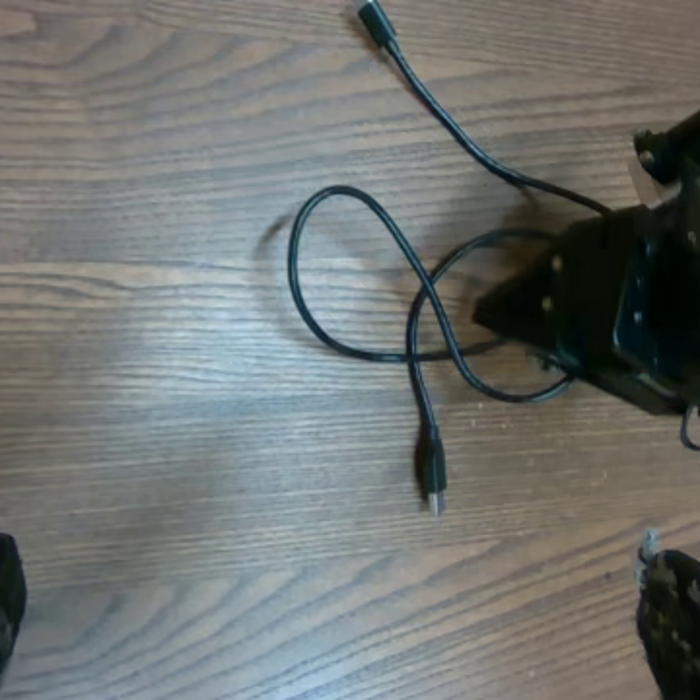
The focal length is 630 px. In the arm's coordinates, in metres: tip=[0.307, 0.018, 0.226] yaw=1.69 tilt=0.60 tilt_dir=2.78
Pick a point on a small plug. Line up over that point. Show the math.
Small plug: at (430, 455)
Spot straight below the gripper: (199, 445)
Error right in the image ≈ 0.126 m
Error up in the image ≈ -0.007 m
Image right, in the arm's axes = (cos(yaw), sin(yaw)) = (cos(1.69), sin(1.69)) = (-0.119, 0.993)
Image up, in the arm's axes = (-sin(yaw), cos(yaw)) = (-0.993, -0.119)
Move = error right × image right + error up × image up = 0.126 × (-0.119, 0.993) + (-0.007) × (-0.993, -0.119) = (-0.008, 0.126) m
New position = tip + move = (0.307, 0.018) + (-0.008, 0.126) = (0.299, 0.144) m
Distance to move = √((-0.008)² + 0.126²) = 0.126 m
Already lined up (within 0.02 m)? 0.126 ≥ 0.02, so no
